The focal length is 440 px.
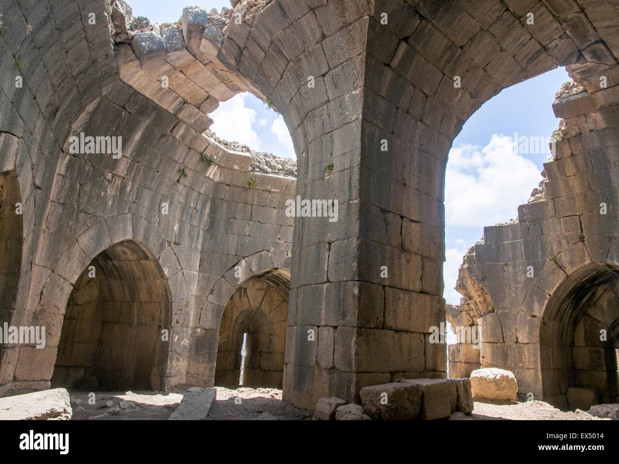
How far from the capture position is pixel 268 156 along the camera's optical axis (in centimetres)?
1077

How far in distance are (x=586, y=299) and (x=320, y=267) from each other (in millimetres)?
8261

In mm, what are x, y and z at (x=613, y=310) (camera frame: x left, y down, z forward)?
(-6792, 1750, 9763)

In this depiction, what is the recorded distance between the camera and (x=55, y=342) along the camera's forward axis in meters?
6.59

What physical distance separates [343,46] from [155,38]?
3.27 meters

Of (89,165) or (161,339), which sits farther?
(161,339)

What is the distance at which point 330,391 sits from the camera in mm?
4124

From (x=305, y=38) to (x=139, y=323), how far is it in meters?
6.66

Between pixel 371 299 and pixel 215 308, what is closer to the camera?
pixel 371 299

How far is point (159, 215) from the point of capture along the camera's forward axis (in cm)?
854

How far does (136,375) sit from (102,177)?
3.91m

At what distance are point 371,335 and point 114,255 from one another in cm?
635

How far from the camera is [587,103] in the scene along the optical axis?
807 centimetres

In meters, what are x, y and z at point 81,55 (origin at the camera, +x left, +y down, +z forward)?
(2.91, -2.26, 5.62)

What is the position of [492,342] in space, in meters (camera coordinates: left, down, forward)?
(-4.00, 2.42, 9.60)

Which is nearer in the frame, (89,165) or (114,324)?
(89,165)

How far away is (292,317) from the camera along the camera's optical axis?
4.95 m

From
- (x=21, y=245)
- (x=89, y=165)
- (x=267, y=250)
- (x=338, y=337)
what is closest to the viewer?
(x=338, y=337)

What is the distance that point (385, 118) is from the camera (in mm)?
4812

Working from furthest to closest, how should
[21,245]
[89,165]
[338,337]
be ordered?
[89,165] > [21,245] > [338,337]

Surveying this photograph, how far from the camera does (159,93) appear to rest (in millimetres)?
7353
